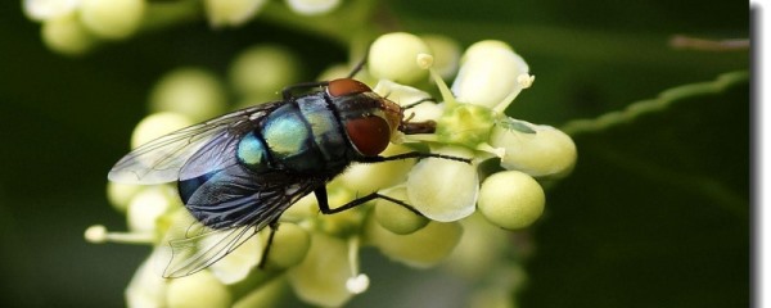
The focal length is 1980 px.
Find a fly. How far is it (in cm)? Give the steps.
Pixel: (267, 164)
Endpoints: (111, 180), (434, 123)
Span in pixels = √((434 - 111)² + (180 - 123)²) = 328 px
True span ≈ 1.2 cm
Distance from the camera = focal length × true span / span in pixels = 1980 × 1.2 / 328 = 7.2 cm
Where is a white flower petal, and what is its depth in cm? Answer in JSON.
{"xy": [535, 150], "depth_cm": 6.8}
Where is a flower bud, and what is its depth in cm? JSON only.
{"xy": [416, 243], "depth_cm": 7.1}
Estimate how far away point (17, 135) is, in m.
0.09
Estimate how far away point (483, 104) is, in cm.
7.0
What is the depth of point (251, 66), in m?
0.09
